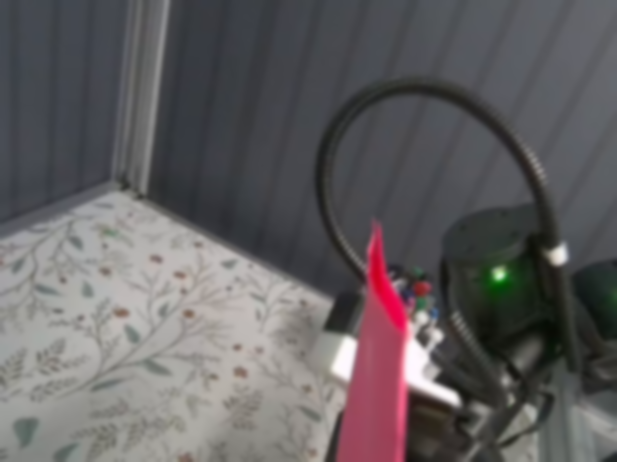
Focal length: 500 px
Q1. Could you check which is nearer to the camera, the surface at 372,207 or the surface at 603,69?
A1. the surface at 603,69

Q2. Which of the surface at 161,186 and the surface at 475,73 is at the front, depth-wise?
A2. the surface at 475,73

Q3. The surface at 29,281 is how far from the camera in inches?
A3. 24in

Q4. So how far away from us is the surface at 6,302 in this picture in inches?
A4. 22in

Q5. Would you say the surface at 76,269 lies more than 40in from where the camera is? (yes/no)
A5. no

